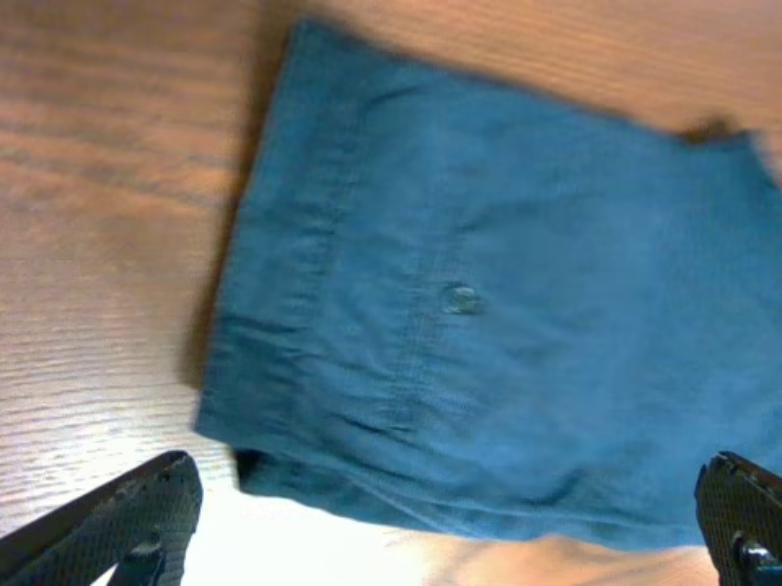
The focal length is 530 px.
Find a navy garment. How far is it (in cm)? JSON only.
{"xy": [530, 285], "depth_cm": 31.0}
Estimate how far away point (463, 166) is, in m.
0.283
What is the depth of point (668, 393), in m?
0.391
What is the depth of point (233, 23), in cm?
24.0
